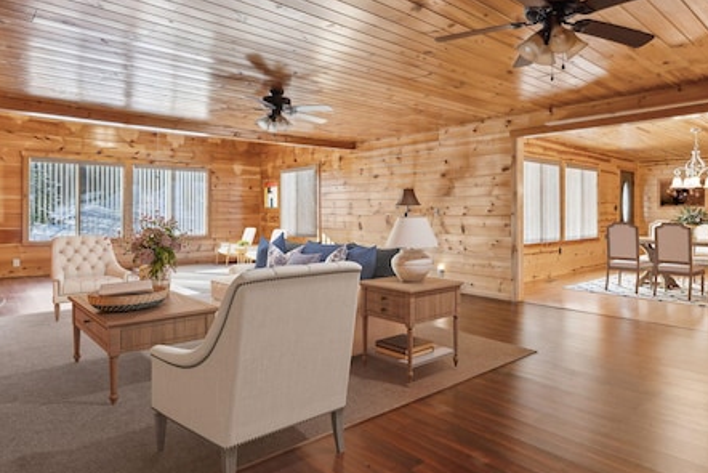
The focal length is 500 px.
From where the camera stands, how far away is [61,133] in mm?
9327

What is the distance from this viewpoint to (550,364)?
3.68 meters

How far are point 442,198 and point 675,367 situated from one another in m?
4.31

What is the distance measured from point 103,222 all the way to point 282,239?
563 centimetres

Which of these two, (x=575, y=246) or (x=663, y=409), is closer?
(x=663, y=409)

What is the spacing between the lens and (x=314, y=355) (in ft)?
7.45

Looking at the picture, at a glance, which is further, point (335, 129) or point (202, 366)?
point (335, 129)

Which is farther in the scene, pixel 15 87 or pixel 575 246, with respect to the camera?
pixel 575 246

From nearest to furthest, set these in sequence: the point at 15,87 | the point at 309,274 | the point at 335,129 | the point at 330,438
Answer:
the point at 309,274, the point at 330,438, the point at 15,87, the point at 335,129

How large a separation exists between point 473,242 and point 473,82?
8.74 feet

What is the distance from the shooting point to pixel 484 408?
2.94 m

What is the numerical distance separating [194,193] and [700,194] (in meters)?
11.1

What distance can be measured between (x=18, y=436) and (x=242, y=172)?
9.35 meters

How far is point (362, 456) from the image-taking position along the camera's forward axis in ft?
7.93

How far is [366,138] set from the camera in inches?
336

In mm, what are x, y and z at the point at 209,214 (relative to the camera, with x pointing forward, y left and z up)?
(11267, 3116, 491)

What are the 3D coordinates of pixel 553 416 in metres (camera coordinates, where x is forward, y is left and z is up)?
(2.77, -1.16, -1.04)

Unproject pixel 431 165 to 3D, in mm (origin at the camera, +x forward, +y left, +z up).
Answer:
(7501, -1210, 1081)

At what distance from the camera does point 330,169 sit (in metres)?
9.63

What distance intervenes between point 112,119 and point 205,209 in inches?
185

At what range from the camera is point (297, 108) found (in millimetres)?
5218

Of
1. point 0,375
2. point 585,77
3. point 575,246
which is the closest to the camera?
point 0,375

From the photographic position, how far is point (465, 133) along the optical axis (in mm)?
6976
